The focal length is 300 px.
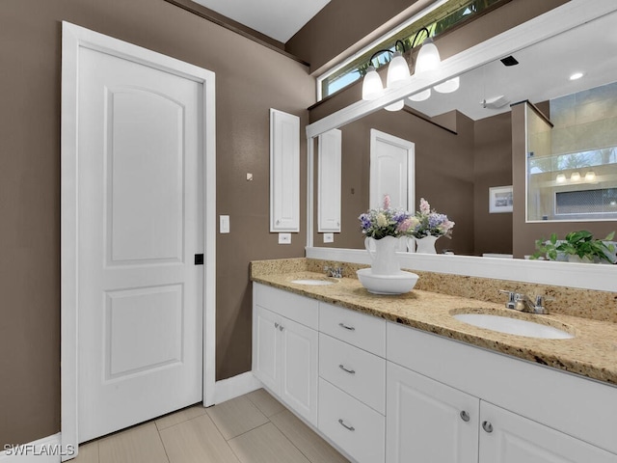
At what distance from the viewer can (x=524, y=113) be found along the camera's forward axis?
1.31m

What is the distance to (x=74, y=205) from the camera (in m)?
1.55

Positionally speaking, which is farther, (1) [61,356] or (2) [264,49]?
(2) [264,49]

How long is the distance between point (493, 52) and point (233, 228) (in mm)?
1763

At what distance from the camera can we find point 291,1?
2.24 metres

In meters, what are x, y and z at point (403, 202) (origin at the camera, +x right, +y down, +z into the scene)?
(0.59, -0.18, 1.87)

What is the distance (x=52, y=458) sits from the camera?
150 centimetres

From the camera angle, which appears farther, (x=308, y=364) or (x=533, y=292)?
(x=308, y=364)

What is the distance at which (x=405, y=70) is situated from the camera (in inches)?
67.3

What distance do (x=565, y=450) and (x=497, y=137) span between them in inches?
47.4

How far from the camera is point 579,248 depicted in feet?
3.82

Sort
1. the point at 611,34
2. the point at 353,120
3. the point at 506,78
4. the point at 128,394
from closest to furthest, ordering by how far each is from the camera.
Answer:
the point at 611,34 → the point at 506,78 → the point at 128,394 → the point at 353,120

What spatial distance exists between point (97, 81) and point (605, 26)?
7.67ft

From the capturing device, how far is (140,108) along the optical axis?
1.79 meters

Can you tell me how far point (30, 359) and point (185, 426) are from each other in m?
0.89

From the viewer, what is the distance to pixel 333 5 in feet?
7.37

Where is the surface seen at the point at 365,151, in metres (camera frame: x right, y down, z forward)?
(0.41, -0.57, 2.16)

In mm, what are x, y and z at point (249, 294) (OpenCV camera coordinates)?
(-437, 465, 2203)

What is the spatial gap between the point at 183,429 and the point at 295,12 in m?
3.02

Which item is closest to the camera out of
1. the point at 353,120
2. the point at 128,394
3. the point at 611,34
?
the point at 611,34

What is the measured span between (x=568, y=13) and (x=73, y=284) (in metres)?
2.51

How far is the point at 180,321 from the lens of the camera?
1.94m

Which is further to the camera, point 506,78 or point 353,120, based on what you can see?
point 353,120
